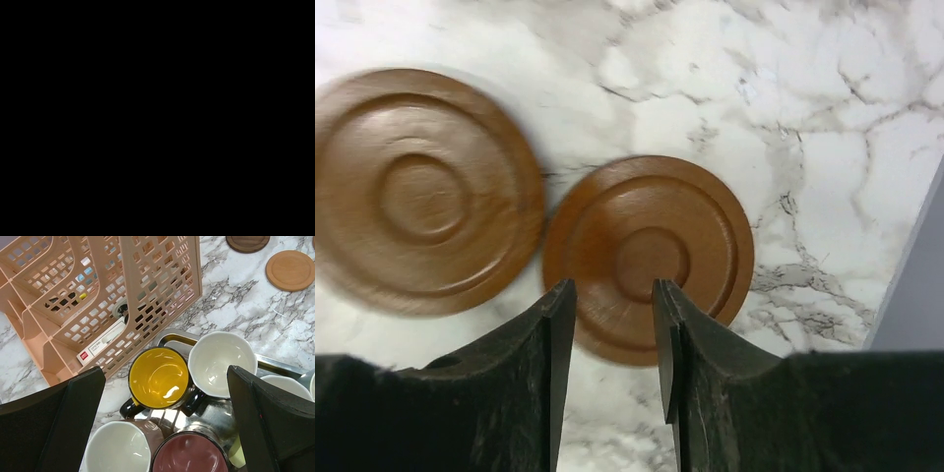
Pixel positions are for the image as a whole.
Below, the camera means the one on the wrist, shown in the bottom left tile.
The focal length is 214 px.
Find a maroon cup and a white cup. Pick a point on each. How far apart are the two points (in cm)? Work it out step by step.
Maroon cup: pixel (190, 459), depth ≈ 25.5 cm
White cup: pixel (222, 363), depth ≈ 28.9 cm
Offset across the image ≈ 12.1 cm
Depth offset = 28.9 - 25.5 = 3.4 cm
Total distance = sqrt(offset across the image^2 + depth offset^2) = sqrt(12.1^2 + 3.4^2) = 12.6 cm
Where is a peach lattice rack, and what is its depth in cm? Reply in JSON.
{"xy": [109, 281], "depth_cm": 34.0}
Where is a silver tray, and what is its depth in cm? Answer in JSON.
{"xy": [176, 337], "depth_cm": 39.5}
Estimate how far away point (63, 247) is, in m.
0.42
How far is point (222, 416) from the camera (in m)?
0.35
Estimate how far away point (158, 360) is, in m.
0.34
